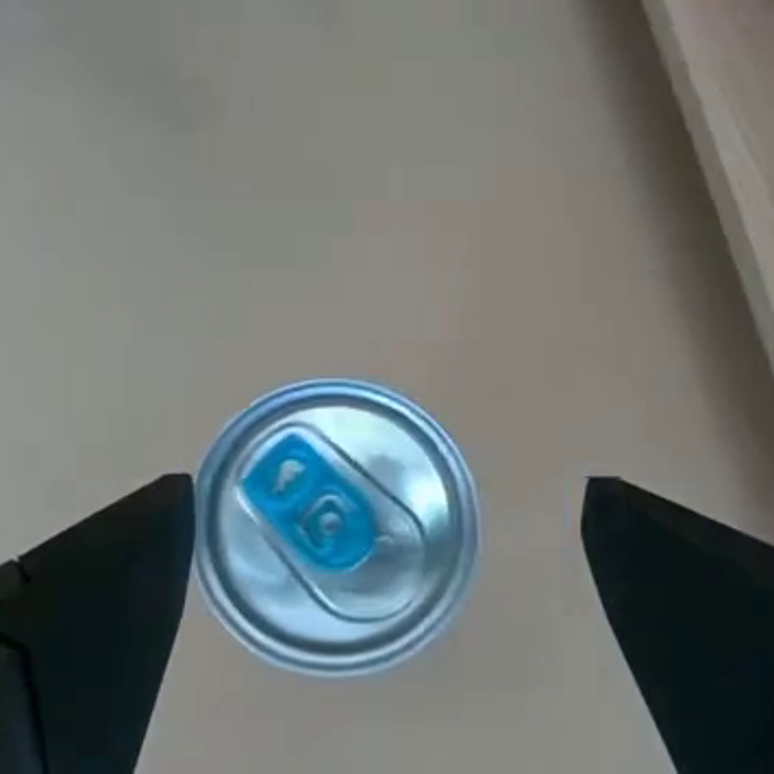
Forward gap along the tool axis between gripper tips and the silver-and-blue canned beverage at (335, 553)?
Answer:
Approx. 1.0 centimeters.
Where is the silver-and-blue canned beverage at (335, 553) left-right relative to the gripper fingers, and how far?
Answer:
Left: 0.9 centimeters.
